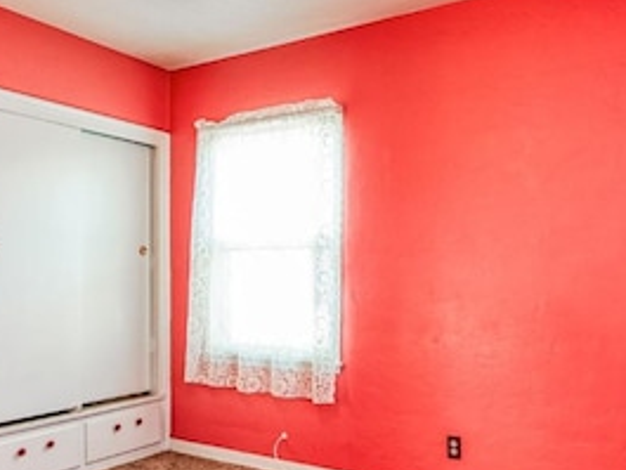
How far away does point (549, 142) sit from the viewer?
2.54m

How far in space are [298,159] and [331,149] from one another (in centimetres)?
24

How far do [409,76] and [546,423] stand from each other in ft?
5.98

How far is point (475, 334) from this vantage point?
2.67 meters

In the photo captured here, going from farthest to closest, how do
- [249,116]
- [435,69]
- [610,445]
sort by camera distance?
[249,116]
[435,69]
[610,445]

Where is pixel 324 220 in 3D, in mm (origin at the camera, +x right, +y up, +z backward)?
(89, 60, -3143)

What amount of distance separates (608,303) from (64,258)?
9.30 ft

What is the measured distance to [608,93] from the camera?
2397 millimetres

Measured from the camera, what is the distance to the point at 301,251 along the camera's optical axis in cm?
327

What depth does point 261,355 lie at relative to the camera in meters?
3.35

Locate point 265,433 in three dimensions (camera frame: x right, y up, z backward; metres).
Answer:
(-0.26, -1.19, -3.38)

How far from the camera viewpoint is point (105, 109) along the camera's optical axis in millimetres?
3652

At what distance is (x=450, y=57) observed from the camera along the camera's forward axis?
113 inches

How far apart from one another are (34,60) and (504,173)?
2.52 meters

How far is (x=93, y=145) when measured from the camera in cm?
359

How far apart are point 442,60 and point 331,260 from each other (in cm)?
116

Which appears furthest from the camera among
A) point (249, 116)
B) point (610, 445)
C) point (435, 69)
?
point (249, 116)

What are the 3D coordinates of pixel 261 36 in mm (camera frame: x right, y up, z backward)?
(-256, 1088, -3424)

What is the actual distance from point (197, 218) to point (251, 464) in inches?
59.7

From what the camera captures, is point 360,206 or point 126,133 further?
point 126,133

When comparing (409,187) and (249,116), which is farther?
(249,116)

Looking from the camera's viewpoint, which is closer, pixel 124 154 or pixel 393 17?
pixel 393 17

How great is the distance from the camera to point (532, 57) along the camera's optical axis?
262 centimetres
